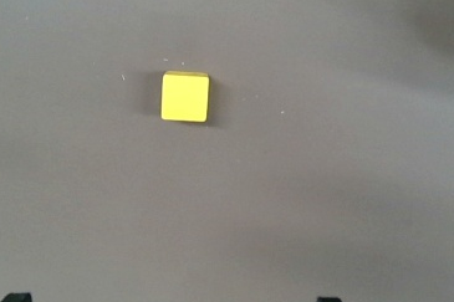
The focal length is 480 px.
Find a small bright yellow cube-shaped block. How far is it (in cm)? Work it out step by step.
Pixel: (184, 91)
Edges: (185, 72), (185, 121)
Apparent span = 121 - 72 = 49 px
Real span ≈ 5.3 cm
Depth = focal length * real span / apparent span = 480 * 5.3 / 49 = 51.9 cm
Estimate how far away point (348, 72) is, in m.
0.56
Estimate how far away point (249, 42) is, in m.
0.56
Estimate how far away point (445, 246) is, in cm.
61.2
